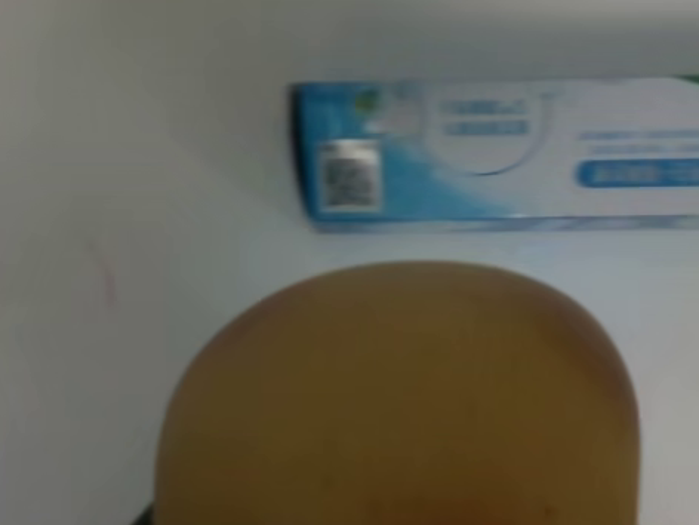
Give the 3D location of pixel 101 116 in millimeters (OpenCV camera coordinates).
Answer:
(-91, -53, 331)

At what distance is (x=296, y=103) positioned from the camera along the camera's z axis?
28.5 cm

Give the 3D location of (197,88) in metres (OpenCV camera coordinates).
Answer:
(-0.056, -0.064, 0.332)

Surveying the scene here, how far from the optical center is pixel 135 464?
1.048ft

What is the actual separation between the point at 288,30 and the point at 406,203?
97mm

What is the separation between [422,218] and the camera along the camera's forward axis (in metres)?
0.276

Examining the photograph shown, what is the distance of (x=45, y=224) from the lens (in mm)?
328

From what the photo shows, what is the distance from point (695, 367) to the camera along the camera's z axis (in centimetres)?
31.8

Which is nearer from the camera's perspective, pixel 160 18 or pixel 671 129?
pixel 671 129

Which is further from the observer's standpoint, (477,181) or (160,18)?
(160,18)

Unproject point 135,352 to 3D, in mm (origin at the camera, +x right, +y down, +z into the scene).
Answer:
(-78, 33, 323)

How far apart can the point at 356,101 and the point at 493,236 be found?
0.077m

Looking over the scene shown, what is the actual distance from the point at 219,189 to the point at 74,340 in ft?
0.249

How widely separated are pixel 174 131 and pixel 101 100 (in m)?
0.029

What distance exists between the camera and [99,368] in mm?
323

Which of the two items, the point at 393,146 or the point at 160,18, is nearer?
the point at 393,146

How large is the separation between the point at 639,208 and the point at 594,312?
56 mm

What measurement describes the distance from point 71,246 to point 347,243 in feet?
0.329

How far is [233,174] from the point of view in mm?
328

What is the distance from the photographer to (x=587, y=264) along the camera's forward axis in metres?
0.320

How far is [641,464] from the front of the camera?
0.316 m
